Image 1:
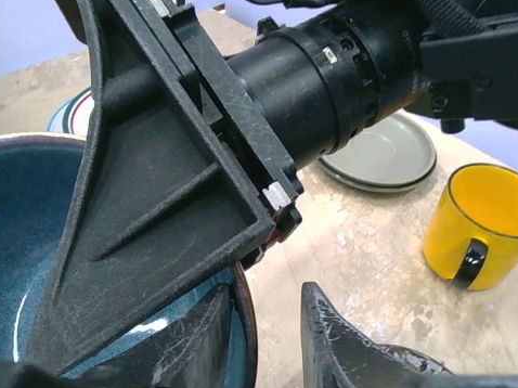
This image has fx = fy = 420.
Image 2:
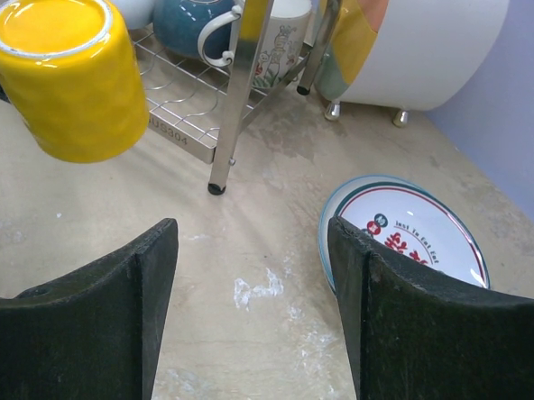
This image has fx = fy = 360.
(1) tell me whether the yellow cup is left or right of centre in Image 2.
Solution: left
